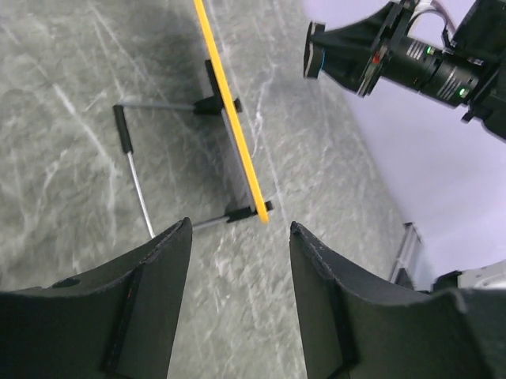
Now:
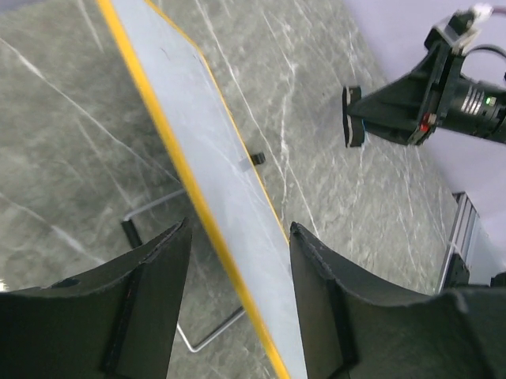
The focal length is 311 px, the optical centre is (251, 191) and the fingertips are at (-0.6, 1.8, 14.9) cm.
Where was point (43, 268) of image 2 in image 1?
[36, 111]
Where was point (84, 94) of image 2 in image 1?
[105, 9]
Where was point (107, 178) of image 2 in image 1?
[109, 72]
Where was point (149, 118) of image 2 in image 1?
[153, 47]
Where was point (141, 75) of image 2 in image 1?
out of view
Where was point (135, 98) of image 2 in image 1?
[144, 29]
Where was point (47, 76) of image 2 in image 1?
out of view
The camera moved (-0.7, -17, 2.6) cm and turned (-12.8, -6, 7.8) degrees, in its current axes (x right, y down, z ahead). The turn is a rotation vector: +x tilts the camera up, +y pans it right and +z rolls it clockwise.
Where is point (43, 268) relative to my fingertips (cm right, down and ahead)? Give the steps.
In image 1: (36, 111)
Lens distortion: small
Corrected for the turn = (36, 111) rotated by (12.8, 6, -7.8) degrees = (54, 69)
Disparity in y = 69 − 268 = -199 px
Pixels from centre = 69 − 191 = -122 px
Depth = (focal length × move down − pixels from centre × move ahead) / disparity = (311 × (-17) − (-122) × 2.6) / (-199) = (-5287 − (-317.2)) / (-199) = -4969.8 / (-199) = 25.0 cm
Right of the camera ≈ -17.0 cm
Down from the camera ≈ 6.3 cm
From the fingertips = (right, down, depth) − fingertips = (-17.0, 6.3, 25.0) − (-0.6, 1.8, 14.9) = (-16.4, 4.5, 10.1) cm
Between the fingers? no
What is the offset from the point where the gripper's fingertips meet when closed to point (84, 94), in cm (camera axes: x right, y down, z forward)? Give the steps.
In image 1: (105, 9)
Lens distortion: small
Corrected for the turn = (105, 9) rotated by (12.8, 6, -7.8) degrees = (92, -63)
Disparity in y = -63 − 94 = -157 px
Pixels from centre = -63 − 191 = -254 px
Depth = (focal length × move down − pixels from centre × move ahead) / disparity = (311 × (-17) − (-254) × 2.6) / (-157) = (-5287 − (-660.4)) / (-157) = -4626.6 / (-157) = 29.5 cm
Right of the camera ≈ -16.1 cm
Down from the camera ≈ -9.4 cm
From the fingertips = (right, down, depth) − fingertips = (-16.1, -9.4, 29.5) − (-0.6, 1.8, 14.9) = (-15.5, -11.2, 14.6) cm
Between the fingers? no
